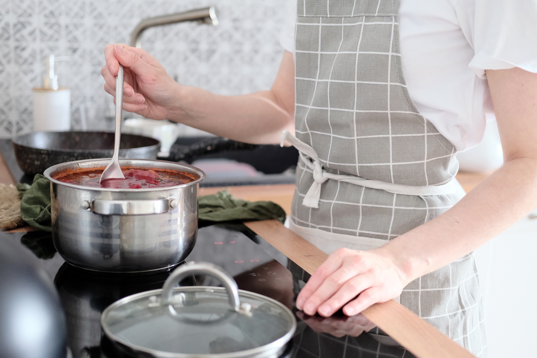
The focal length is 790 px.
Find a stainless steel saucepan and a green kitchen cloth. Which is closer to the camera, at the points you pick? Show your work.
Stainless steel saucepan: at (124, 220), depth ≈ 92.0 cm
Green kitchen cloth: at (205, 208), depth ≈ 126.1 cm
Compare the depths: 92.0 < 126.1
Answer: stainless steel saucepan
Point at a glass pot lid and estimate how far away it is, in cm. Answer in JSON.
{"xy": [199, 320], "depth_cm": 83.1}
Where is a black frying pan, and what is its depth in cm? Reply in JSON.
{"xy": [76, 148], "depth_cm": 160.7}
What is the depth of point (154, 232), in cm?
93.6
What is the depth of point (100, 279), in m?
0.97
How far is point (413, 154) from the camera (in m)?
1.15
